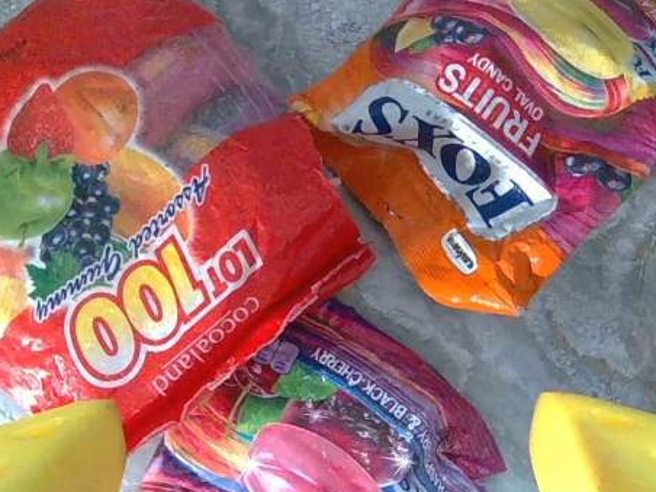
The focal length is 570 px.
### What depth does the camera see the spot at (356, 418) at, in inches?
7.9 inches.

### What depth does the camera see the spot at (318, 52) at, in inches?
9.9 inches.

### What depth does the camera see the spot at (138, 160) at, in inches?
7.5 inches.

### What depth does the camera see the spot at (395, 44) at, in inches?
8.6 inches.

### What depth does the camera see the spot at (9, 224) at, in inches?
7.6 inches.

### What depth does the camera see the spot at (555, 486) at, in inches?
3.5 inches.

### Compute the depth of the spot at (569, 161) in camera coordinates. Give it in inches.
8.0 inches.

